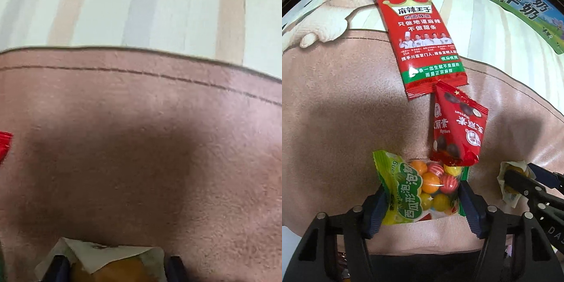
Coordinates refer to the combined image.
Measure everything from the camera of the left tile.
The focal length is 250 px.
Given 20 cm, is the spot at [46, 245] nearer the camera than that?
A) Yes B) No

A) Yes

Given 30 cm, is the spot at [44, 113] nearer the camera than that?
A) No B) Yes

B) Yes

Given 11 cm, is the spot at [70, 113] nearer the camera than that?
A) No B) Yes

A) No

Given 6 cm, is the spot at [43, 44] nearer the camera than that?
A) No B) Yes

A) No

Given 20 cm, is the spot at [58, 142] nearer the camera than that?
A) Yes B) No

A) Yes

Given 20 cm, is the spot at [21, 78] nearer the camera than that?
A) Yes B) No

A) Yes

